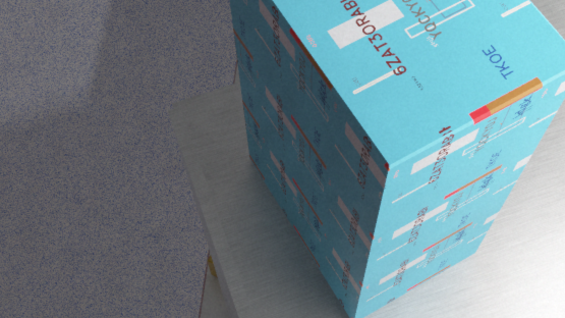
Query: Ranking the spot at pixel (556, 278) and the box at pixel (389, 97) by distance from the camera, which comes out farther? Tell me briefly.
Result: The spot at pixel (556, 278) is the more distant one.
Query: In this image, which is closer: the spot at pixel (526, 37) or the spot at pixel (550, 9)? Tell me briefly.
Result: That's the spot at pixel (526, 37).
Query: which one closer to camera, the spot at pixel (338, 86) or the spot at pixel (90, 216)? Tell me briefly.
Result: The spot at pixel (338, 86) is in front.
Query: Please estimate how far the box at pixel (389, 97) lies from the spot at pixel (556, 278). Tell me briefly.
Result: Somewhere around 0.19 m.
